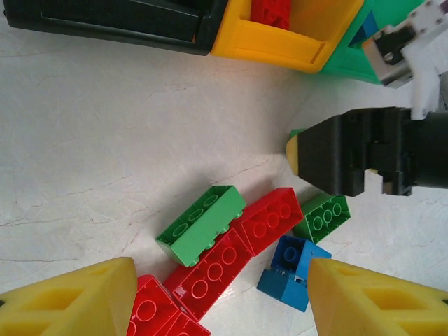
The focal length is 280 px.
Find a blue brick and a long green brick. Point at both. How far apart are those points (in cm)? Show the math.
Blue brick: at (287, 273), depth ~ 23.4 cm
Long green brick: at (202, 224), depth ~ 18.7 cm
Offset across the image ~ 8.7 cm
Depth offset = 23.4 - 18.7 = 4.7 cm
Total distance = sqrt(offset across the image**2 + depth offset**2) = sqrt(8.7**2 + 4.7**2) = 9.9 cm
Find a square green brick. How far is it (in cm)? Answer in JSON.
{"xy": [324, 217], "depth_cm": 27.7}
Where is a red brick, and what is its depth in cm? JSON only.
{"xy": [269, 219], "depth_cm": 23.6}
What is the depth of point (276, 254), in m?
0.258
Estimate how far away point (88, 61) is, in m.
0.185
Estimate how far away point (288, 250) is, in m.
0.252
